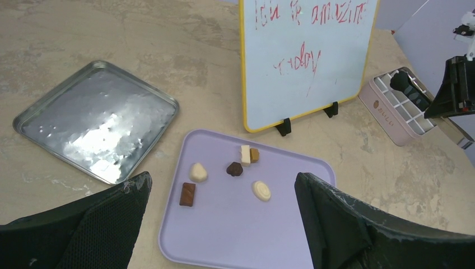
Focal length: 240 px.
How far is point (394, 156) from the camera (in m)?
0.578
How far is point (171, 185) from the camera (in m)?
0.381
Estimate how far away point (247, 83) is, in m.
0.407
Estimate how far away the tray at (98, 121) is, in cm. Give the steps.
True size ≈ 19.0 cm
Opposite edges: (53, 88), (149, 149)
Size in the image = √((149 - 53)² + (149 - 88)²) = 114 px
Distance from the camera = focal length × true size / size in the image = 240 × 19.0 / 114 = 40.0 cm
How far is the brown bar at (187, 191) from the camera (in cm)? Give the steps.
True size ≈ 3.5 cm
Opposite edges: (185, 206), (189, 183)
Size in the image = √((189 - 185)² + (206 - 183)²) = 23 px
Distance from the camera = focal length × true size / size in the image = 240 × 3.5 / 23 = 36.5 cm
